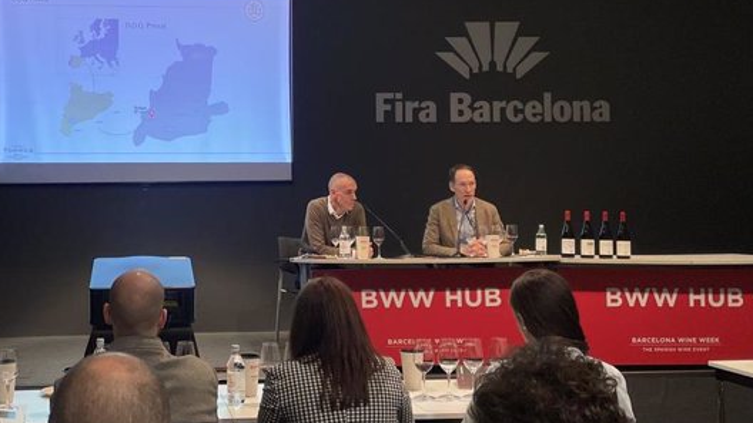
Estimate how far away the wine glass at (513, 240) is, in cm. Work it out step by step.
Edge pixels: (511, 223), (512, 254)
Physical span: about 20.5 cm
Span in pixels = sqrt((512 - 511)^2 + (254 - 223)^2) = 31 px
Focal length: about 920 px
Distance from the camera = focal length * physical span / span in pixels = 920 * 20.5 / 31 = 608.4 cm
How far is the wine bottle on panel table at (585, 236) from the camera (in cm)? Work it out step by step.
Edge pixels: (587, 210), (587, 258)
Physical span: about 31.5 cm
Span in pixels = 258 - 210 = 48 px
Distance from the camera = focal length * physical span / span in pixels = 920 * 31.5 / 48 = 603.8 cm
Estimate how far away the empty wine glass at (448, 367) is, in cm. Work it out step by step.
Edge pixels: (444, 338), (450, 391)
Physical span: about 21.2 cm
Span in pixels = sqrt((450 - 444)^2 + (391 - 338)^2) = 53 px
Distance from the camera = focal length * physical span / span in pixels = 920 * 21.2 / 53 = 368.0 cm
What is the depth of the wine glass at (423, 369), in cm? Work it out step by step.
Edge pixels: (424, 340), (424, 391)
Physical span: about 20.5 cm
Span in pixels = 391 - 340 = 51 px
Distance from the camera = focal length * physical span / span in pixels = 920 * 20.5 / 51 = 369.8 cm
